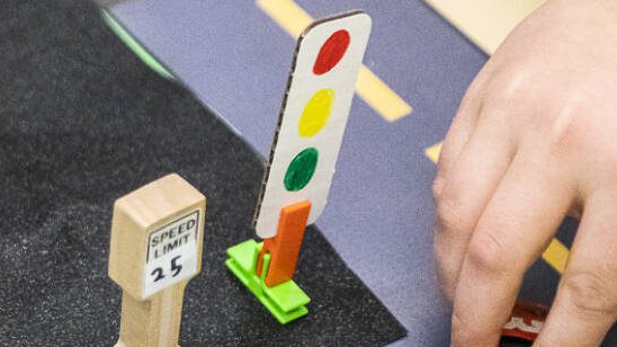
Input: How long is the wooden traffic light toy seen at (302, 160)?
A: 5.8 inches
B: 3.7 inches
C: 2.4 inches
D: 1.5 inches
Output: B
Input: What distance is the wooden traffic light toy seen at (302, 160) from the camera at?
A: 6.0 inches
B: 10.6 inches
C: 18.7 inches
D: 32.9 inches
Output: D
